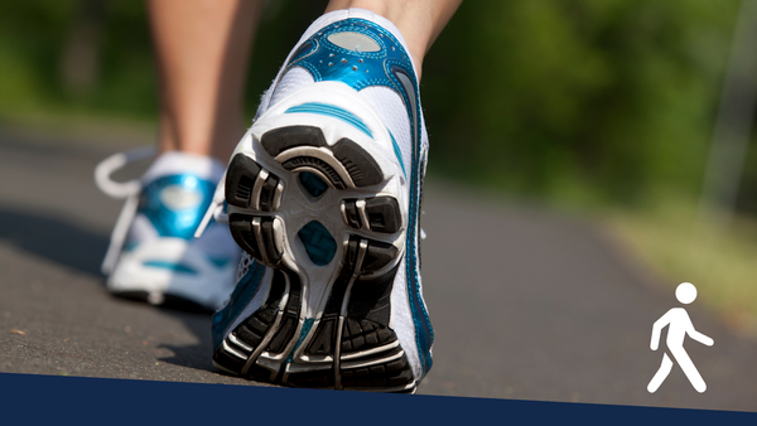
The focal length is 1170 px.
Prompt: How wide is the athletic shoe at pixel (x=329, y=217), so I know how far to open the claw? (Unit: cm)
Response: 10.2 cm.

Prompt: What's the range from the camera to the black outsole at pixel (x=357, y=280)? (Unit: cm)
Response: 58.0 cm.

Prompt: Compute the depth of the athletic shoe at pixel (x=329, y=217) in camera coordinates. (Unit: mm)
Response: 572 mm.

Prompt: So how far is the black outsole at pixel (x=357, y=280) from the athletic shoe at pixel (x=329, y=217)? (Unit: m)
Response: 0.035 m.

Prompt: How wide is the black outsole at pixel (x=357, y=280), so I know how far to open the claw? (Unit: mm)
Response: 89 mm.

